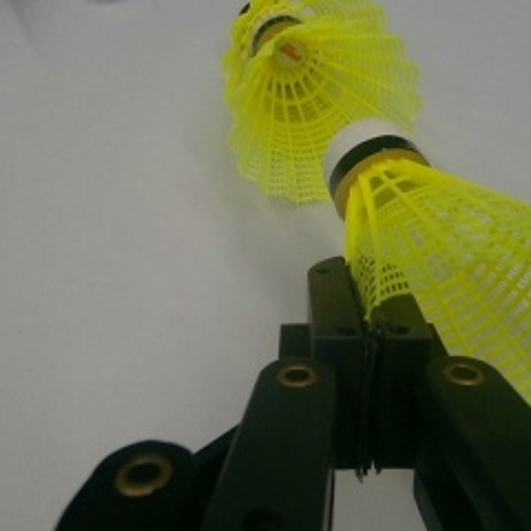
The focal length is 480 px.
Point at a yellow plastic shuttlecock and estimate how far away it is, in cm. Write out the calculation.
Location: (321, 74)
Endpoints: (226, 101), (419, 101)
Size in pixels = 419 - 226 = 193 px
Actual size: about 7.2 cm
Distance from the camera = focal length * actual size / size in pixels = 480 * 7.2 / 193 = 17.9 cm
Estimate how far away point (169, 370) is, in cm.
14.5
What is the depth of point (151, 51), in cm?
23.4
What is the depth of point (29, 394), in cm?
14.1
